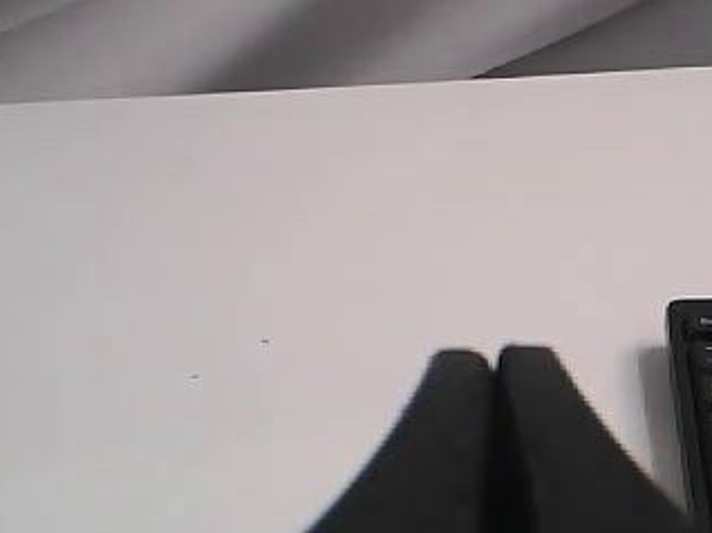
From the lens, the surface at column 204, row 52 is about 78 cm away.
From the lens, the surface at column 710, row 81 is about 59 cm away.
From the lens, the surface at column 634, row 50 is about 81 cm away.
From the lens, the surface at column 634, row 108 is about 58 cm away.
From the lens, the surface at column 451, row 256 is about 50 cm away.
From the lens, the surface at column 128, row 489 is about 41 cm away.
